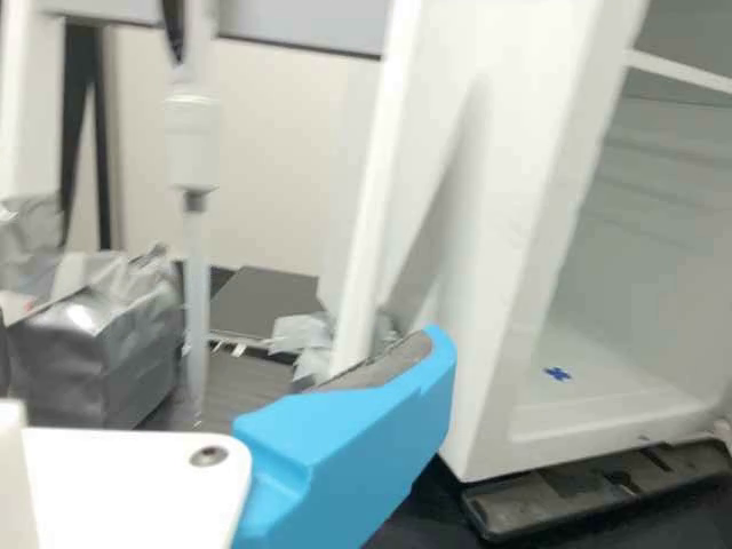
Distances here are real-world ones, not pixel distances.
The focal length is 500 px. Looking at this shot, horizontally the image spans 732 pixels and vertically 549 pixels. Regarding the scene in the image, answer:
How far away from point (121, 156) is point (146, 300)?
0.725 m

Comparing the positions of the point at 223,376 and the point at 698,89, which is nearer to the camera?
the point at 698,89

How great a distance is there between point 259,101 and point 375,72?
0.550 meters

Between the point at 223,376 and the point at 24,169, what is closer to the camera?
the point at 24,169

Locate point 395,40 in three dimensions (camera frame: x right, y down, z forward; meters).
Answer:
(0.015, -0.146, 0.313)

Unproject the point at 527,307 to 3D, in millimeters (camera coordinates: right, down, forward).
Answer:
(102, 21, 323)

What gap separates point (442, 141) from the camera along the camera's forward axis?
0.398 meters

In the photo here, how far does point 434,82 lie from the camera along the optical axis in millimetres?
411

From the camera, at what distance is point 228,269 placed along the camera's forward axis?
0.827 metres

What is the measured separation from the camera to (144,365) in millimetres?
412

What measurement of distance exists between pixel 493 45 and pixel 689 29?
0.258 m

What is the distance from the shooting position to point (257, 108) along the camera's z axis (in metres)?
1.002

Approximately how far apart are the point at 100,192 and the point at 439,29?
865mm

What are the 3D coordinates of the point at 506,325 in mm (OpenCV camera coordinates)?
(89, 34, 328)

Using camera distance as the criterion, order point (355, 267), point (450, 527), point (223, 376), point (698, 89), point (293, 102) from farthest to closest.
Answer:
point (293, 102)
point (223, 376)
point (450, 527)
point (698, 89)
point (355, 267)

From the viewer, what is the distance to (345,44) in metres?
0.323

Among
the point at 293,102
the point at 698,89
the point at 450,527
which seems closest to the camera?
the point at 698,89

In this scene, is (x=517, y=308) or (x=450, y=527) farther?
(x=450, y=527)

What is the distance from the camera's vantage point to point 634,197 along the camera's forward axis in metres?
0.567

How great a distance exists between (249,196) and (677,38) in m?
0.808

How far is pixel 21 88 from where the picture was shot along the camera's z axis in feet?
1.135

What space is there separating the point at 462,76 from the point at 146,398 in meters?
0.364

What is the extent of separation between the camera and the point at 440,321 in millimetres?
398
